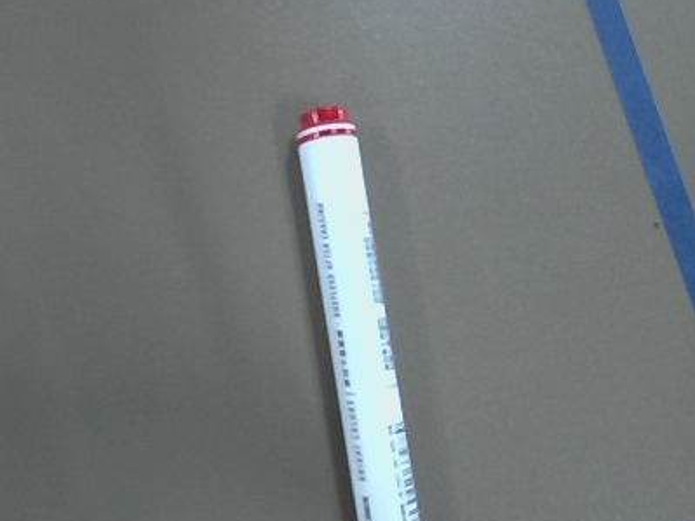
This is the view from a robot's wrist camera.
The range from the camera to point 502,378 is 21.7 cm.
From the viewpoint of this photo, point 124,377 is 20.1 cm away.
Point 533,358 lies at a distance from point 502,378 of about 1.0 cm.
Measured from the camera, point 33,168 is 20.4 cm away.
The camera sees point 204,206 at a depth of 20.9 cm.
The camera sees point 47,283 at a depth of 20.1 cm.
Point 30,263 is at a depth of 20.1 cm.
In camera coordinates, point 533,358 has a depth of 21.9 cm.
